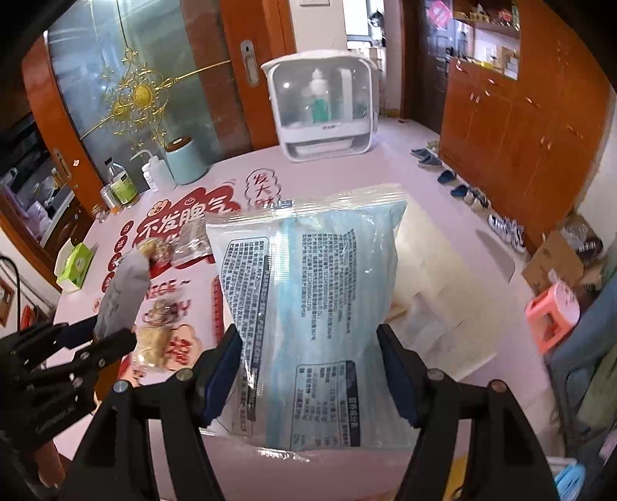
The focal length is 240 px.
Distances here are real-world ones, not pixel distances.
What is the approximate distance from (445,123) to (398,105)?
4.216 ft

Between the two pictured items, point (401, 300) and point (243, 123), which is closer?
point (401, 300)

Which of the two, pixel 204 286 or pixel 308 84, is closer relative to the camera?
pixel 204 286

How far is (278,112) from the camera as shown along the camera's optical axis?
0.47 meters

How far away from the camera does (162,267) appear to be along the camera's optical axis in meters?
0.42

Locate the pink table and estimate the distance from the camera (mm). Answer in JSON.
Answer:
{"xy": [347, 172], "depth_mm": 540}

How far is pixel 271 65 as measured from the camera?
388 mm

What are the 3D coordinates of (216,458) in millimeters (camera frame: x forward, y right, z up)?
(217, -123, -257)

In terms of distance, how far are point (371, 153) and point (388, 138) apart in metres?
1.98

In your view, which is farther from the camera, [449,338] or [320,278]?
[449,338]

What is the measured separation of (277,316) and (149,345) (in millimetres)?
323

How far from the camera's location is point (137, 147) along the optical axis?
1.864 feet

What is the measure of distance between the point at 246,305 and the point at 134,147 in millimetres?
840

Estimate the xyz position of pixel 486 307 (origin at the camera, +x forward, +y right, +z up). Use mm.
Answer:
(296, 285, -68)

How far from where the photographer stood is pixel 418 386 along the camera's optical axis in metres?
0.07

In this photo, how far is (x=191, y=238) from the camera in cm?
40.0

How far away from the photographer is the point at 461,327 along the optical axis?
0.889 ft

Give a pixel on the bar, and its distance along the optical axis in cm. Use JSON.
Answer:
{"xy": [123, 285], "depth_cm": 11.6}

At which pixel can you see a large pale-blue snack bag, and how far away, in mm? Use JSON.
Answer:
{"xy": [316, 301], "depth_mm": 108}

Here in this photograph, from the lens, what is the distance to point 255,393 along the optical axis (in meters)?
0.10

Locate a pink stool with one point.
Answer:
(552, 312)
